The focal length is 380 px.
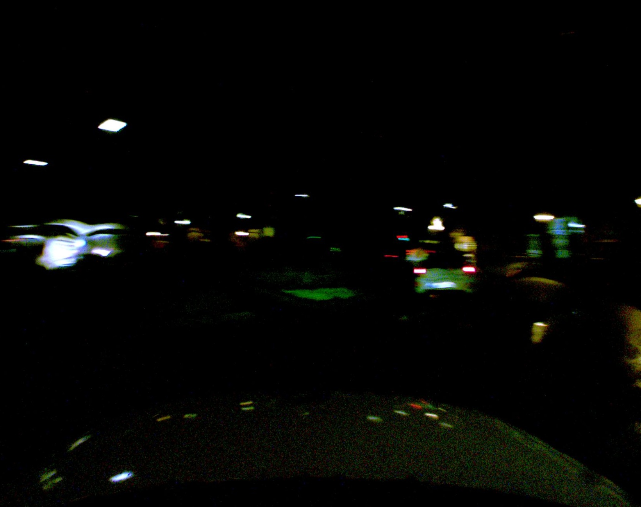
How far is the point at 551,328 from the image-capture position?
759 centimetres

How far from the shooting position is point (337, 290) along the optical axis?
10872 mm

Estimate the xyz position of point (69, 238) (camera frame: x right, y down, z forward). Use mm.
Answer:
(-13834, -818, 19882)

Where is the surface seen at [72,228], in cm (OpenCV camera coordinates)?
(-1380, -136, 2004)

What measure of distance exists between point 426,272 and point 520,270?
16.4m

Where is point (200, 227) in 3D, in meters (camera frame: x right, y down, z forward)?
(-19.41, -4.16, 59.60)

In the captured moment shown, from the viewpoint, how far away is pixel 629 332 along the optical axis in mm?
7430

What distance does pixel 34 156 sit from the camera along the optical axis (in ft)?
29.0

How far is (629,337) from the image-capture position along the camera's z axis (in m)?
7.06

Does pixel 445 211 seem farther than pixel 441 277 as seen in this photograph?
Yes

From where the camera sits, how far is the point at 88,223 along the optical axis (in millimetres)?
20798

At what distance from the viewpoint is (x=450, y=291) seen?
35.9 ft

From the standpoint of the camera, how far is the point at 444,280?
1107 cm

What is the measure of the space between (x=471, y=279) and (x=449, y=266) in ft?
2.14

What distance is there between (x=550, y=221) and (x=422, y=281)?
2303 cm

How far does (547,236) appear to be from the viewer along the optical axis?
2987 cm

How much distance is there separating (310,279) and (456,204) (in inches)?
1217

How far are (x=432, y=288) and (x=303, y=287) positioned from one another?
3972 mm

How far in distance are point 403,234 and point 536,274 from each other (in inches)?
754
